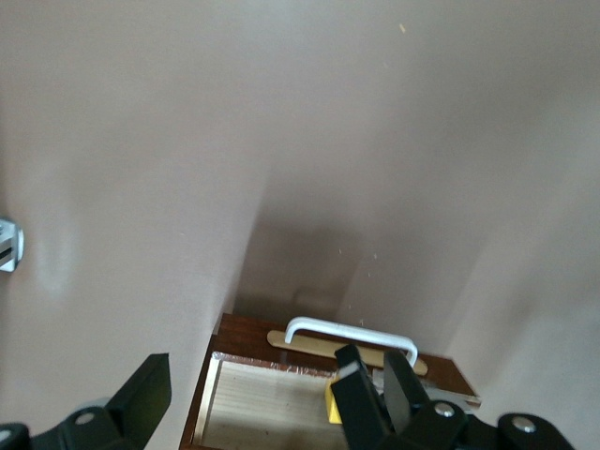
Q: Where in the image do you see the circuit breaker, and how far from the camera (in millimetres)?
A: I'd need a view that shows the circuit breaker, and this one doesn't.
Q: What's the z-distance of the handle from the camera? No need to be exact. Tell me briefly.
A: Close to 437 mm.
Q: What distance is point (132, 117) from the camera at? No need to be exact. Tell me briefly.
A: 473 mm or so.
